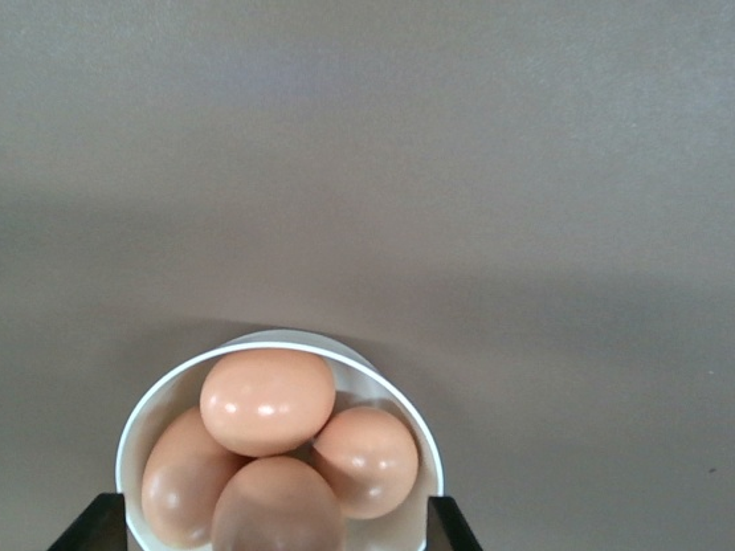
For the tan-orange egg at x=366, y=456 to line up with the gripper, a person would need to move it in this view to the left.
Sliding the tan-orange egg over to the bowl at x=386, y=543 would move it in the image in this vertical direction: down.
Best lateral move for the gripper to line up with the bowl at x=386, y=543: right.
